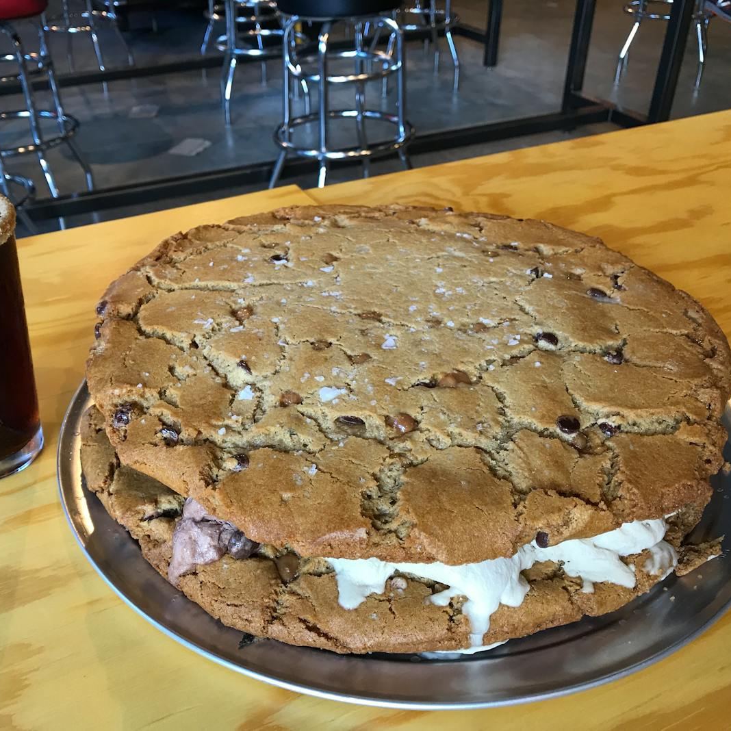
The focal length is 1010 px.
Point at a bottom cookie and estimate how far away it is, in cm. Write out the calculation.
Location: (315, 588)
Endpoints: (86, 485), (705, 558)
Span in the image = √((705 - 86)² + (558 - 485)²) = 623 px
Physical span ≈ 28.0 cm
Depth = focal length · physical span / span in the image = 1010 · 28.0 / 623 = 45.4 cm
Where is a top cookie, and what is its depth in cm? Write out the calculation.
Location: (408, 382)
Endpoints: (92, 358), (721, 406)
Span in the image = √((721 - 92)² + (406 - 358)²) = 631 px
Physical span ≈ 31.8 cm
Depth = focal length · physical span / span in the image = 1010 · 31.8 / 631 = 50.9 cm
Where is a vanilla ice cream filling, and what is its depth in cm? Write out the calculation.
Location: (510, 577)
Endpoints: (341, 595), (674, 551)
Span in the image = √((674 - 341)² + (595 - 551)²) = 336 px
Physical span ≈ 15.4 cm
Depth = focal length · physical span / span in the image = 1010 · 15.4 / 336 = 46.3 cm
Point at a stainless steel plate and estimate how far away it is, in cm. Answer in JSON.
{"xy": [473, 671], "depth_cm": 42.8}
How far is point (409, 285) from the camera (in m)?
0.58
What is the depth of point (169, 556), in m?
0.47
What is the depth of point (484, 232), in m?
0.65
